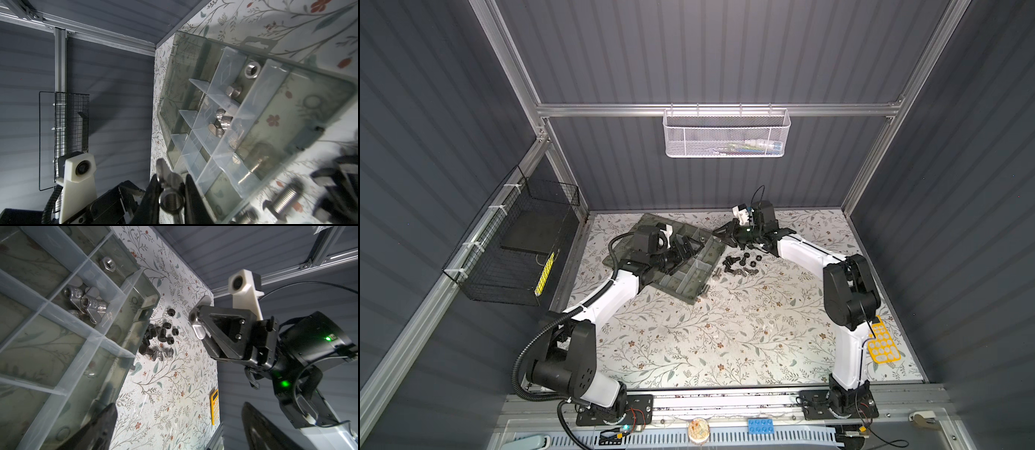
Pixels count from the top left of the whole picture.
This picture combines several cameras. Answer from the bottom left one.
pointing line of jaws within 2 inches of the silver wing nuts seen at (87, 303)
Options: Yes | No
No
pointing line of jaws within 1 inch of the organizer box seen at (149, 290)
Options: No | Yes
No
How far must I translate sideways so my jaws align with the lone wing nut seen at (162, 354)?
Options: 1.7 inches to the left | 1.7 inches to the right
1.7 inches to the left
